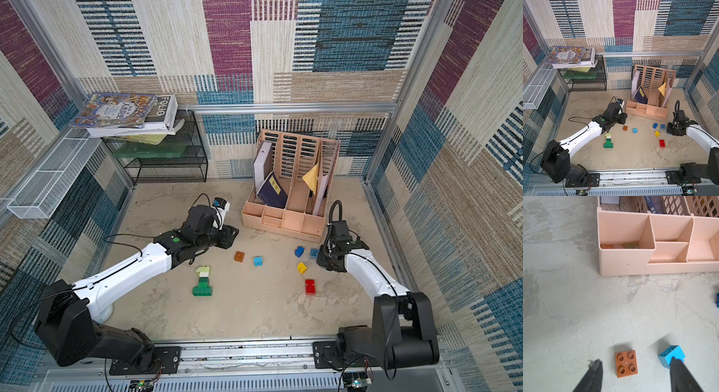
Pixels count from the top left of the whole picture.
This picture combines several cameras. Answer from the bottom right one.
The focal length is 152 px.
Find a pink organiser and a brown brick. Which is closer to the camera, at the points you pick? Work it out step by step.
Pink organiser: pixel (664, 268), depth: about 28.7 cm
Brown brick: pixel (626, 364), depth: about 22.7 cm
Depths: 22.7 < 28.7
Closer: brown brick
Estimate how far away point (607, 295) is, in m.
0.275
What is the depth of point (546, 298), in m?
0.251
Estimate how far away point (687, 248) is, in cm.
27.3
